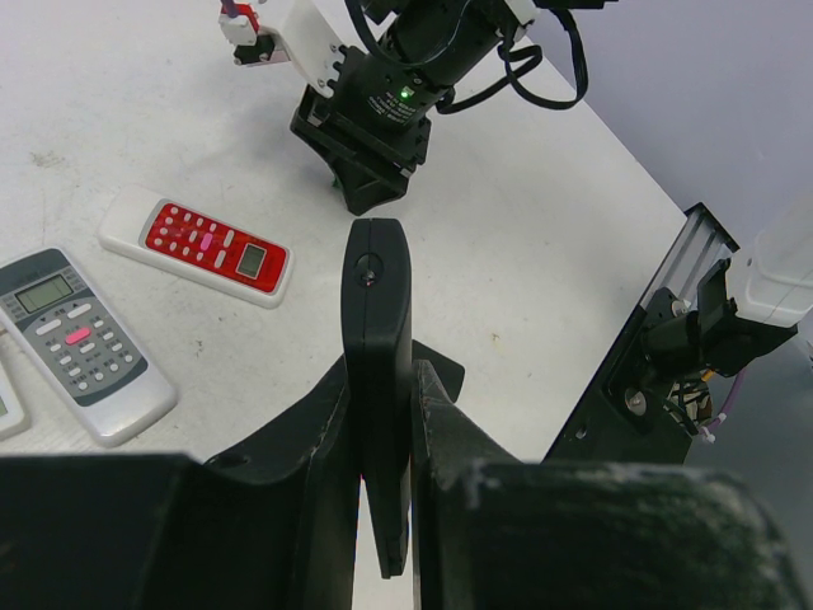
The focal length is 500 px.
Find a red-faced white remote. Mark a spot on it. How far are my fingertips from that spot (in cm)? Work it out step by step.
Where the fingertips would meet: pixel (387, 368), depth ≈ 14.9 cm
Red-faced white remote: pixel (147, 228), depth ≈ 35.2 cm
Forward = object depth - fingertip depth = 35.2 - 14.9 = 20.3 cm
Right of the fingertips ≈ -17.7 cm
Down from the fingertips ≈ -7.6 cm
Distance = √(forward² + right² + down²) = √(20.3² + (-17.7)² + (-7.6)²) = 28.0 cm
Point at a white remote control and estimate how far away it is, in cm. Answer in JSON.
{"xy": [57, 317], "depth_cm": 30.7}
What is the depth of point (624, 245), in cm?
62.0
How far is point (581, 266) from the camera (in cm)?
57.0
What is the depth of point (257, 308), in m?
0.383
